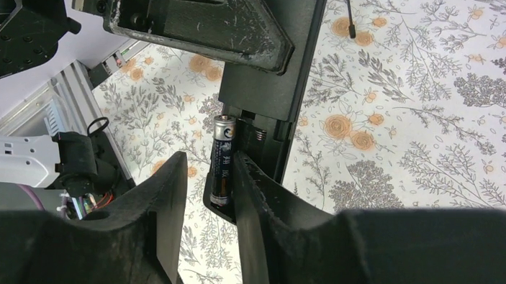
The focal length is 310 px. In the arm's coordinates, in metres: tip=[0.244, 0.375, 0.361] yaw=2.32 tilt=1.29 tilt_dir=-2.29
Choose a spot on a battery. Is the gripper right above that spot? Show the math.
Battery: at (222, 165)
Going straight down, the gripper lands at: (209, 158)
Offset right in the picture ≈ 0.007 m
Offset up in the picture ≈ -0.005 m
Picture right, in the arm's axes = (cos(yaw), sin(yaw)) = (cos(2.32), sin(2.32)) = (-0.681, 0.732)
Picture up, in the arm's axes = (-sin(yaw), cos(yaw)) = (-0.732, -0.681)
Move = offset right × picture right + offset up × picture up = 0.007 × (-0.681, 0.732) + (-0.005) × (-0.732, -0.681) = (-0.001, 0.009) m
Target = tip + move = (0.244, 0.375) + (-0.001, 0.009) = (0.243, 0.384) m
Length of the move = √((-0.001)² + 0.009²) = 0.009 m
Lined up (within 0.02 m)? 0.009 < 0.02, so yes
